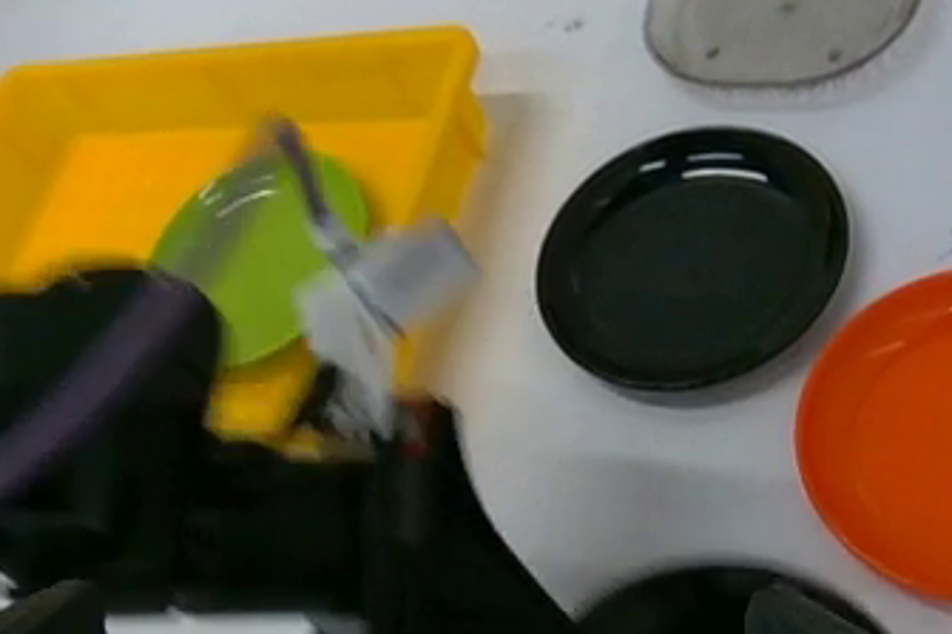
If each half of the frame held a separate inventory, which half's inventory, right or left, would contain the yellow plastic bin @ x=80, y=160?
left
Suppose a camera move to centre the yellow plastic bin @ x=80, y=160 is too small. Which side of centre will the yellow plastic bin @ x=80, y=160 still be on, left or right?
left
